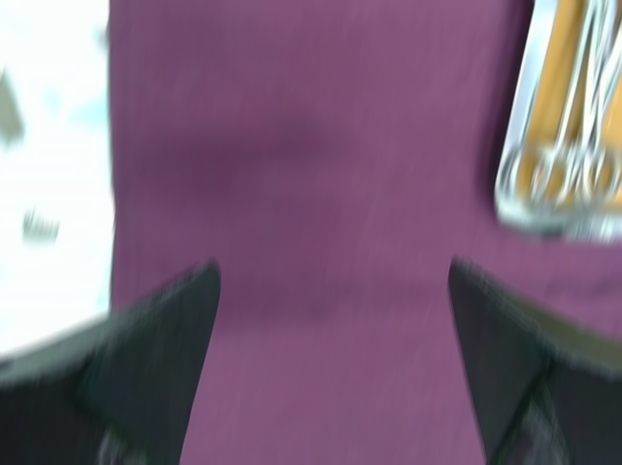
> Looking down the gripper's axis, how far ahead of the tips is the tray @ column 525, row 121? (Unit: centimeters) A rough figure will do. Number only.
9
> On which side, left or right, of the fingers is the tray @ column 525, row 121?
right
